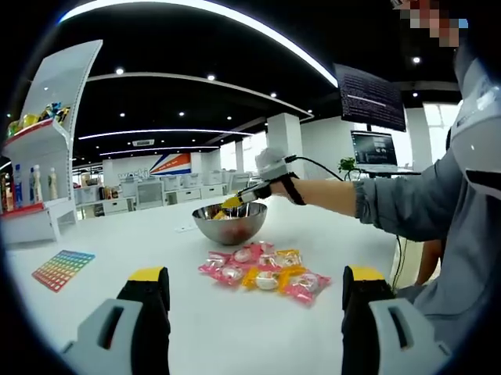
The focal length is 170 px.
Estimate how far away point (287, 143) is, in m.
4.316
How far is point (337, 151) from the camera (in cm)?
449.9
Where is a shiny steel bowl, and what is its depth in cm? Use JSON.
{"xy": [246, 222], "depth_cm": 35.3}
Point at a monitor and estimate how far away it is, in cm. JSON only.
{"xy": [374, 148], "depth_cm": 81.7}
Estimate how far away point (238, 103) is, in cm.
389.0
